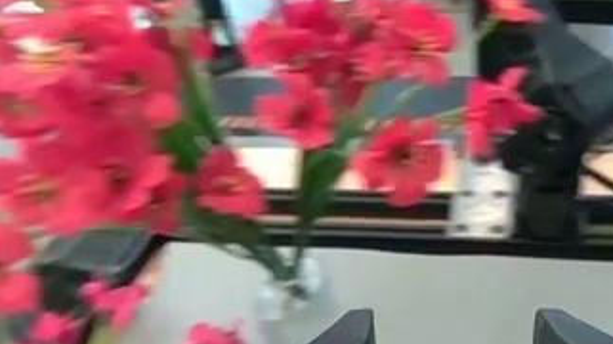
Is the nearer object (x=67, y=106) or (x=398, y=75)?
(x=67, y=106)

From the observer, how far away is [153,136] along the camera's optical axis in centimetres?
24.8

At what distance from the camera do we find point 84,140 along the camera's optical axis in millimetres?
232

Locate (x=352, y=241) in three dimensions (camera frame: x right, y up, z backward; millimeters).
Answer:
(42, -63, -555)

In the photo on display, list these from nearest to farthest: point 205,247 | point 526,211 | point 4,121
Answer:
point 4,121 < point 526,211 < point 205,247

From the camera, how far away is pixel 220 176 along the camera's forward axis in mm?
282

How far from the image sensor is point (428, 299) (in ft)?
1.595

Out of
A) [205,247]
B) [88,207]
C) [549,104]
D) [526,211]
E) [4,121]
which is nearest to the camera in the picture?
[88,207]

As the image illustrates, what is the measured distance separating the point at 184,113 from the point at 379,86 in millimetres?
88

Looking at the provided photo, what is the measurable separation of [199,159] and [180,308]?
0.274 meters

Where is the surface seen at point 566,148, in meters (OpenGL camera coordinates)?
(0.194, 0.019, -0.444)

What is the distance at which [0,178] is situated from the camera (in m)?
0.215

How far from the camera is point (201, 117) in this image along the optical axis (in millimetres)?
290

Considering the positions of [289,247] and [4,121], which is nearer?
[4,121]

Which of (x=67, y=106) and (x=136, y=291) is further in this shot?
(x=136, y=291)

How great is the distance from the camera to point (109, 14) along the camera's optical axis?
0.272m

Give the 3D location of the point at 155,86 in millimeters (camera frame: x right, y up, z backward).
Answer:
(-56, 32, -252)

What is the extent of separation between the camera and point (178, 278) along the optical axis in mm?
556

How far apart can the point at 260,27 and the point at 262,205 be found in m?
0.087

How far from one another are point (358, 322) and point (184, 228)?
20.4cm

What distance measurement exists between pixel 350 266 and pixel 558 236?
7.07 inches

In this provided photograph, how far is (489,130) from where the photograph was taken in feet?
0.892

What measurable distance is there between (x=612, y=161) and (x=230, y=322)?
0.415 m
